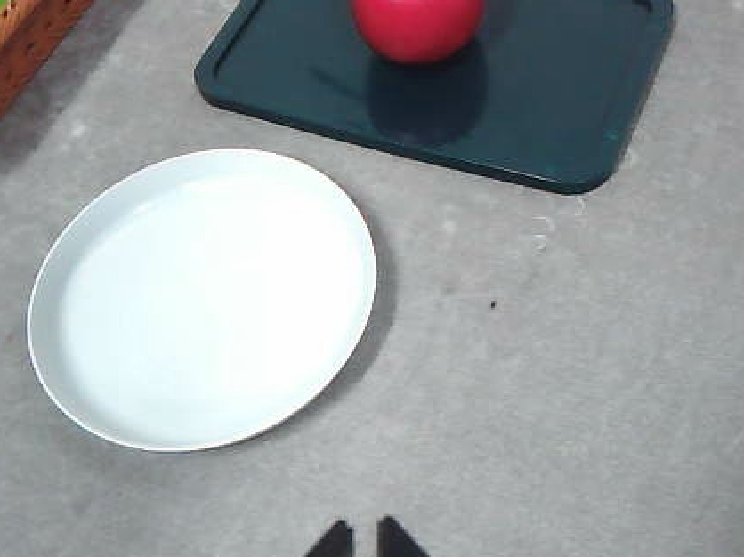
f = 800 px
(1) need width of the white plate
Report lengths in m. Format: JSON
Solution: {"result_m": 0.185}
(2) Give the 3D distance separating the tray at <543, 96> and the white plate at <202, 298>. Report lengths in m. Format: JSON
Solution: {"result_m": 0.227}
(3) How far away from the viewer does the tray at <543, 96> sit, in m? Format: JSON
Solution: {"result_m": 0.465}
(4) Camera-to-white plate range, in m? Format: JSON
Solution: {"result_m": 0.434}
